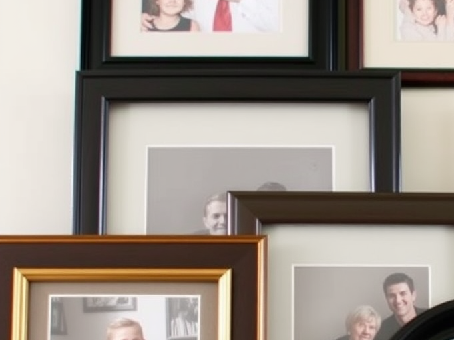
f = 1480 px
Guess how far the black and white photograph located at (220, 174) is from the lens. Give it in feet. 5.5 feet
